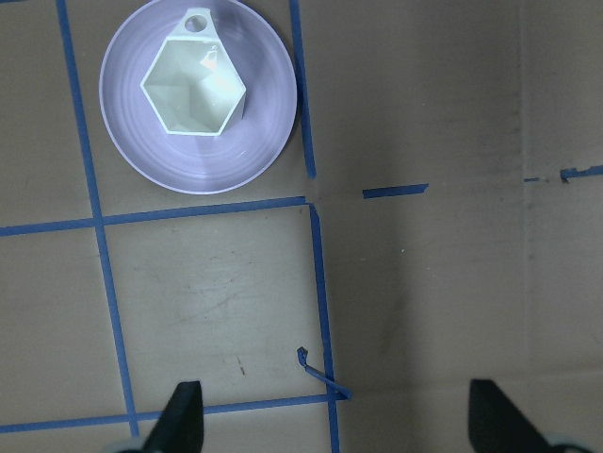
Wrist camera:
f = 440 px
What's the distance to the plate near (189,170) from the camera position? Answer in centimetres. 47.3
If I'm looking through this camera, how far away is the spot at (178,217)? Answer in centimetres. 48.8
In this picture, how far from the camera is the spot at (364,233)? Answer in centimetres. 49.6
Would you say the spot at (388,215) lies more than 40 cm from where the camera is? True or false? true
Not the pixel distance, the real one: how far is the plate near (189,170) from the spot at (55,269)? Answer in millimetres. 194
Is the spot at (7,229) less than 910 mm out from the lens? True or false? true
